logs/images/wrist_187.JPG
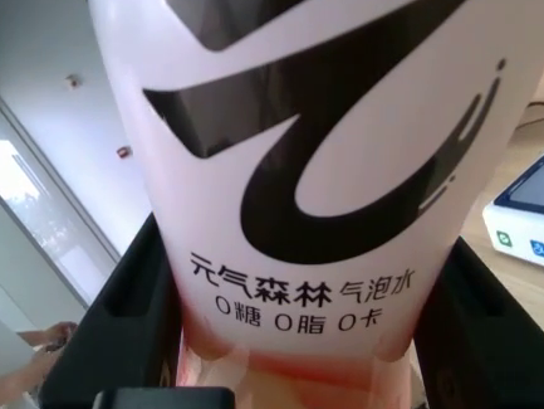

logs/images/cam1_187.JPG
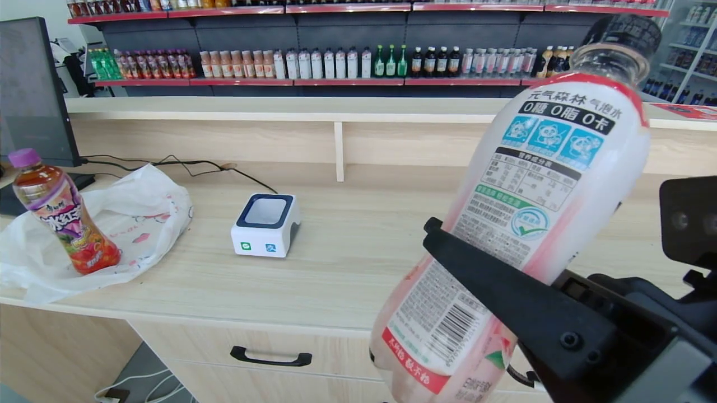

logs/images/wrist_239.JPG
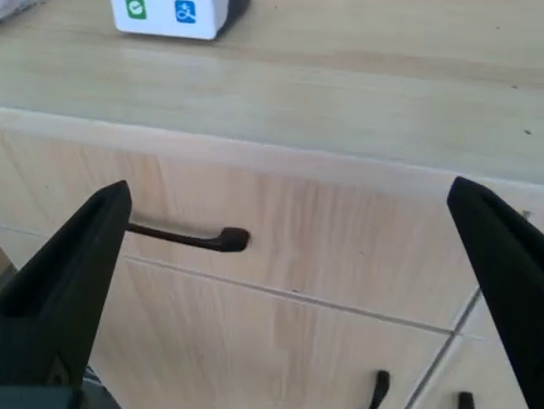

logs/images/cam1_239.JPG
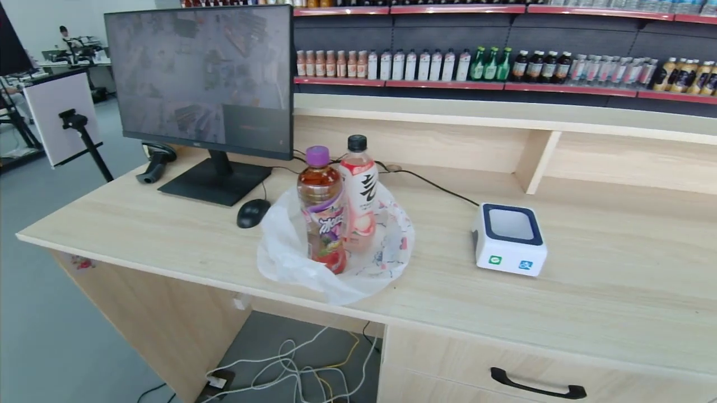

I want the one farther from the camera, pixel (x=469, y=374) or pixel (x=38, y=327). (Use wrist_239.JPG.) pixel (x=469, y=374)
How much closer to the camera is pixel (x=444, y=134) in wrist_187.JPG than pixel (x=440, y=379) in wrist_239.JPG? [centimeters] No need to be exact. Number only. 29
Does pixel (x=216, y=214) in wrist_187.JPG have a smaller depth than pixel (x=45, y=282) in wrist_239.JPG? Yep.
